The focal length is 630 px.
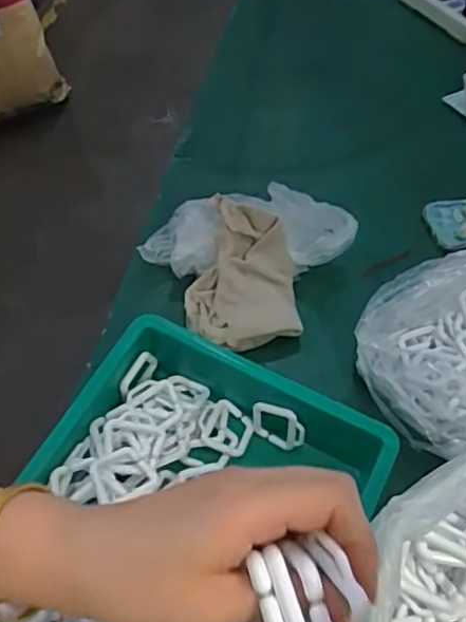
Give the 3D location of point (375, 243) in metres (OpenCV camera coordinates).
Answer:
(0.176, -0.083, 0.780)

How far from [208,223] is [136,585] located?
518 mm

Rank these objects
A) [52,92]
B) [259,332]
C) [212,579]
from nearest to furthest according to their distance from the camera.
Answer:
[212,579] < [259,332] < [52,92]

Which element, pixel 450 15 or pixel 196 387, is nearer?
pixel 196 387

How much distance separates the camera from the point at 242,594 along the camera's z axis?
25.0 centimetres

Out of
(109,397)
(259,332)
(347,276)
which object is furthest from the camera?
(347,276)

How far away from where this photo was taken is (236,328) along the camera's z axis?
0.66 meters

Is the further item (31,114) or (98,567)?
(31,114)

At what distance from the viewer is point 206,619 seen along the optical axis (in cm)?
25.0

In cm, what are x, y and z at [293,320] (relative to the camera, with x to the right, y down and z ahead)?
(6.5, 1.0, 68.0)

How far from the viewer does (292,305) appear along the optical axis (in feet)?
2.29

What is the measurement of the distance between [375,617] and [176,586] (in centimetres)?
11.9

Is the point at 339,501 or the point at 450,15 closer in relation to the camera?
the point at 339,501

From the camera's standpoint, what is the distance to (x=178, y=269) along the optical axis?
70.9 cm

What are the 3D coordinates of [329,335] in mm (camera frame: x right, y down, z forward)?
(103, 26, 675)

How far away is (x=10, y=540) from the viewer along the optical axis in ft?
0.87

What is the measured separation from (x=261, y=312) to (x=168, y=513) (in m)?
0.43

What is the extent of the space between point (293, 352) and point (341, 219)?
162 millimetres

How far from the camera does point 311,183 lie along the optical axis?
2.723 feet

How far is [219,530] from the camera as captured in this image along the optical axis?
0.25 m

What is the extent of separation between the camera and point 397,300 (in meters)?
0.62

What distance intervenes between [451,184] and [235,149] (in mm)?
294

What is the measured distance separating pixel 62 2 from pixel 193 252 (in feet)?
6.95
